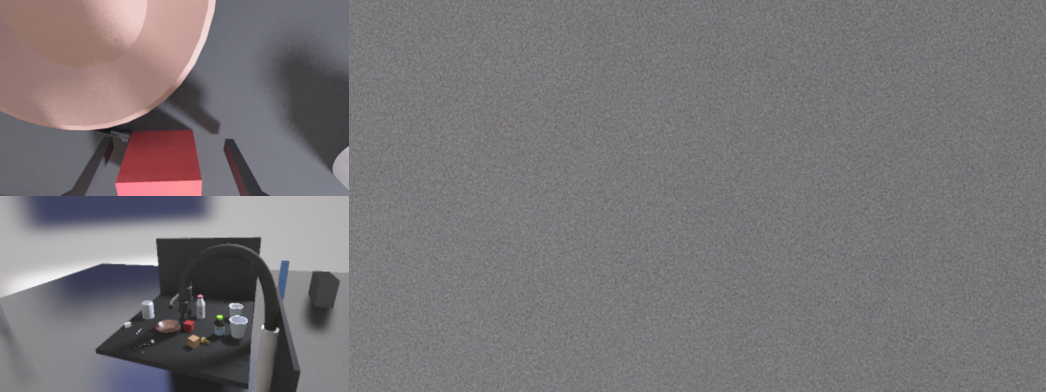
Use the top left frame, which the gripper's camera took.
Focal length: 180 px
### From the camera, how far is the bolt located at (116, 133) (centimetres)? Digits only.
12.9

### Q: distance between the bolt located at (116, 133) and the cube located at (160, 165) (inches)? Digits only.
1.7

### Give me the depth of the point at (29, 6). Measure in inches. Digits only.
3.8

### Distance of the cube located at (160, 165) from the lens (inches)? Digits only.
4.2

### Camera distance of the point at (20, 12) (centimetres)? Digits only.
9.8

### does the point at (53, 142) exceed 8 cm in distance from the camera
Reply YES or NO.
YES

